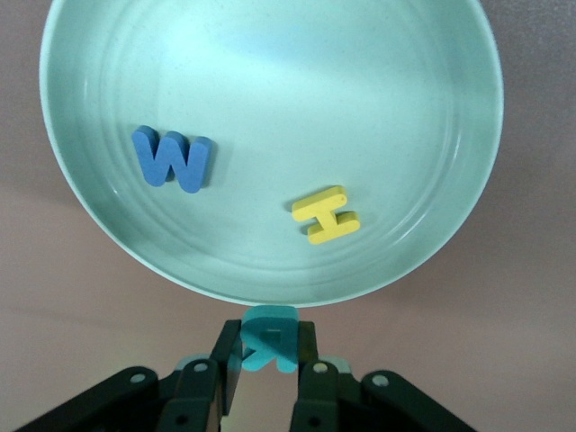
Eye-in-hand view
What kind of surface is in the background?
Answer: A plain pinkish-brown surface
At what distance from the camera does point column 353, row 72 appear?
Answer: 15.6 cm
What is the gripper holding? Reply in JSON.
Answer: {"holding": "teal letter R"}
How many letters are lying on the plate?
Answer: There are two letters on the plate.
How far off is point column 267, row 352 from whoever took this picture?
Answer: 14.9 cm
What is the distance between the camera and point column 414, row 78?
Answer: 15.5 cm
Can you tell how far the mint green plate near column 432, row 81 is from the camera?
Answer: 15.5 cm
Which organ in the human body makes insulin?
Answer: The pancreas
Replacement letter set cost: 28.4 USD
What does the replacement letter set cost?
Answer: 28.4 USD
